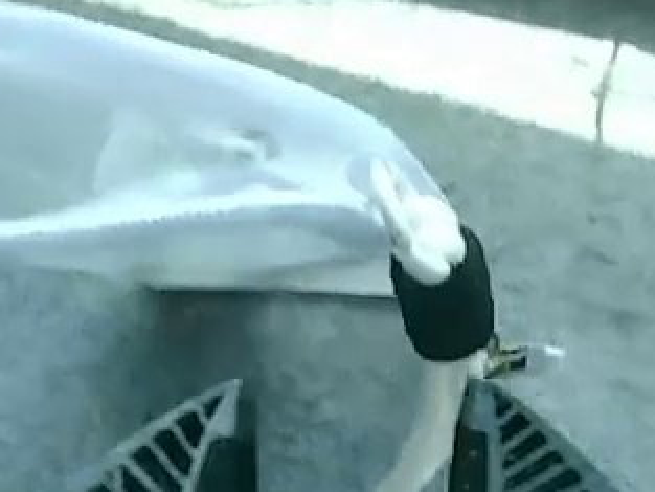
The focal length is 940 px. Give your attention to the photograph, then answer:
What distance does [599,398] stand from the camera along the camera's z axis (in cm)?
30.5

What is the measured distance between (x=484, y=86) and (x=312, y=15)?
0.093 m

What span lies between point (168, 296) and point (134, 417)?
49 millimetres

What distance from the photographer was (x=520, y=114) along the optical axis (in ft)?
1.237

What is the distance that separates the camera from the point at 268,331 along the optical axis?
340mm

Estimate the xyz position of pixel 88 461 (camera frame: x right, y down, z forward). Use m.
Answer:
(-0.081, 0.073, 0.323)

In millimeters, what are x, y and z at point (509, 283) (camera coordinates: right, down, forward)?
(64, 13, 334)

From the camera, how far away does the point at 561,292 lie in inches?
12.94

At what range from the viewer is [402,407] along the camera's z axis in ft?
1.031

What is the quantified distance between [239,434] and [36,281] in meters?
0.270

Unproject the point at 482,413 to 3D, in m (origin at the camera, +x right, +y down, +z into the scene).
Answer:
(0.020, 0.022, 0.124)

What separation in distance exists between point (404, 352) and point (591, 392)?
63 mm

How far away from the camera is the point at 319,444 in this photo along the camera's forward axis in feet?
1.024

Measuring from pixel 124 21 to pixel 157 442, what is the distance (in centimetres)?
36.9

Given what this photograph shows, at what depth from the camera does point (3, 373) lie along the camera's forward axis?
0.350m

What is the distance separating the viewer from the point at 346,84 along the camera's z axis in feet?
1.322

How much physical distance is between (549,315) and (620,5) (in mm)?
156

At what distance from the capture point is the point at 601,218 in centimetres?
34.3
